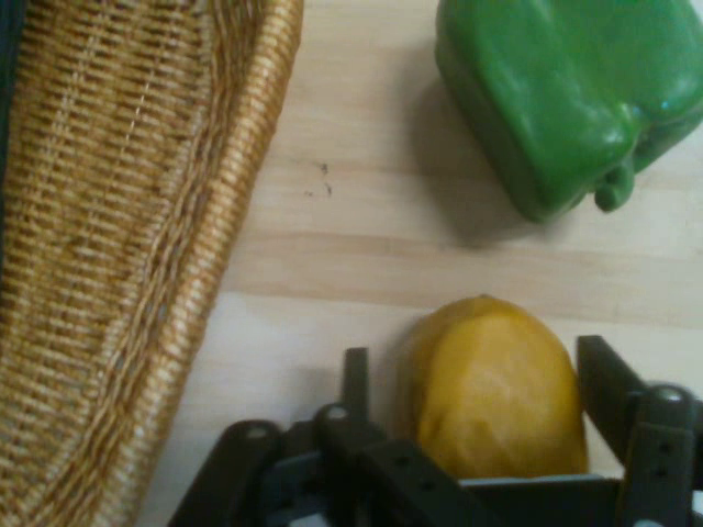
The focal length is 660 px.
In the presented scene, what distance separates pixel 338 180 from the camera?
240 mm

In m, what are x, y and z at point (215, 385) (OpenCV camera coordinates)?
(-0.047, 0.043, 0.232)

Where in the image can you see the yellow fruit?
(494, 384)

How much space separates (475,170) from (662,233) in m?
0.067

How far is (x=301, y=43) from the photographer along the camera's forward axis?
0.248 metres

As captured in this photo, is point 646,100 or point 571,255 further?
point 571,255

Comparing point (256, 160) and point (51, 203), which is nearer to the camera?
point (256, 160)

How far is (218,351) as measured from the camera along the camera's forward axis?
23.4 cm

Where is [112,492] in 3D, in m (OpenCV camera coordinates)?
(-0.057, 0.055, 0.160)

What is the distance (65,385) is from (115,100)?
0.340 feet

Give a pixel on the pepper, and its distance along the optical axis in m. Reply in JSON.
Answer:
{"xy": [571, 88], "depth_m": 0.174}

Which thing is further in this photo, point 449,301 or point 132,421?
point 449,301

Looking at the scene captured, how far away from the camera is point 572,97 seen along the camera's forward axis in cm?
17.4

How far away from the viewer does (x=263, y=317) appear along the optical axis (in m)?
0.234

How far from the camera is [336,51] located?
247mm

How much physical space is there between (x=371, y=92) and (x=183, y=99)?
69mm

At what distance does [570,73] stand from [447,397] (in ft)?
0.294

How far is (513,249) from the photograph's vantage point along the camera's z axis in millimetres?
231

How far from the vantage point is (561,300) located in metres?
0.228
